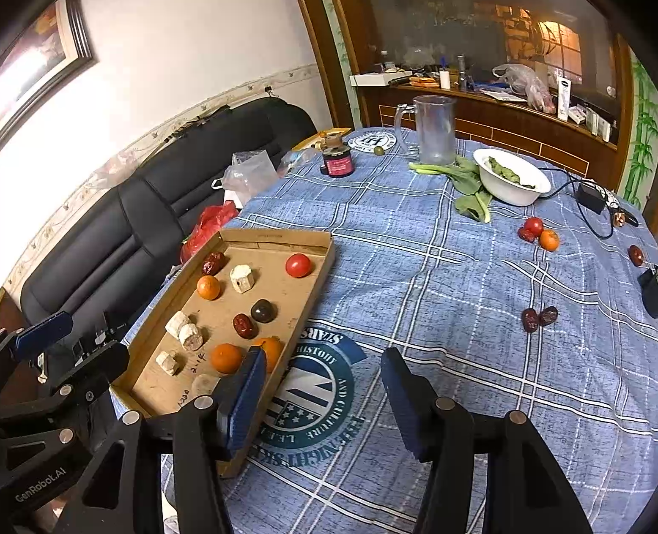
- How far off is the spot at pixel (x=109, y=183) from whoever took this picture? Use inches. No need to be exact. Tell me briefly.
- Looks like 31 inches.
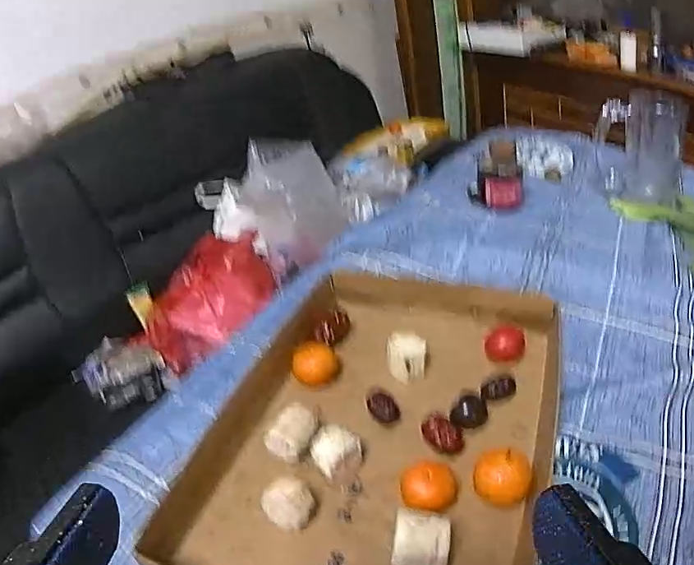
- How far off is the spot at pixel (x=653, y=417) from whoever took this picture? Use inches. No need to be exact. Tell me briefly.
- Looks like 12 inches.
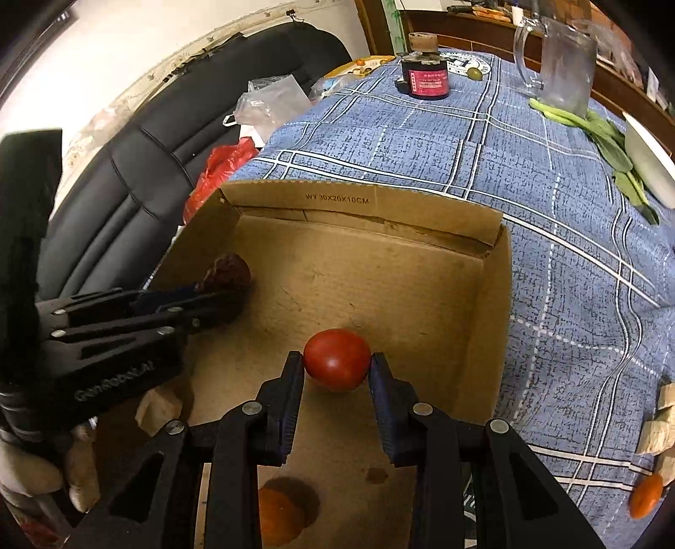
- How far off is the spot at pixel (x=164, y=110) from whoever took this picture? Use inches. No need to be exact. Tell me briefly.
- Looks like 23 inches.
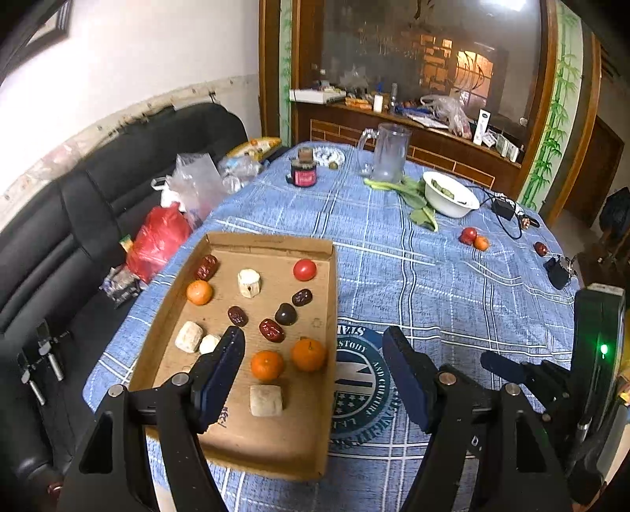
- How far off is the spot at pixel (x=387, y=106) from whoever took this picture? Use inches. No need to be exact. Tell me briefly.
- Looks like 38 inches.
